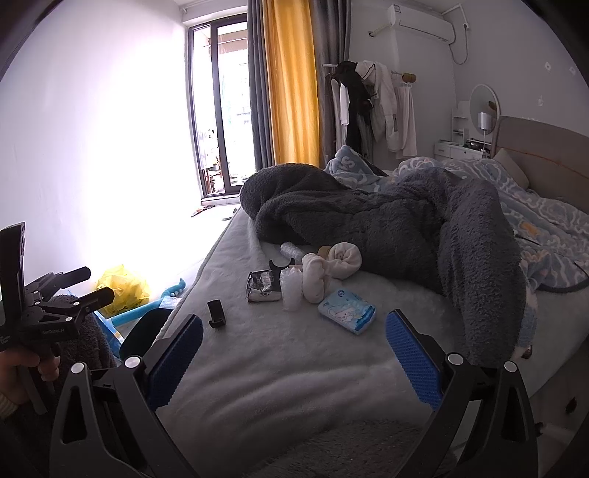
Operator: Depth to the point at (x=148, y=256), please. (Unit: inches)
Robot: The depth is 55.5 inches.
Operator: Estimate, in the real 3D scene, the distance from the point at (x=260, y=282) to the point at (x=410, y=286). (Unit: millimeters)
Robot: It's about 270 millimeters.
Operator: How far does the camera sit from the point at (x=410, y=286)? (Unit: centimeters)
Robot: Around 37.5 centimeters.
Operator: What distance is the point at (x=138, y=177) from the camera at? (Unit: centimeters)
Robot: 127.4 centimeters from the camera.
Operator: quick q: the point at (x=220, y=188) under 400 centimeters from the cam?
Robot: Yes.
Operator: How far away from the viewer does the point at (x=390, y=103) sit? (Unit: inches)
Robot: The depth is 62.4 inches.
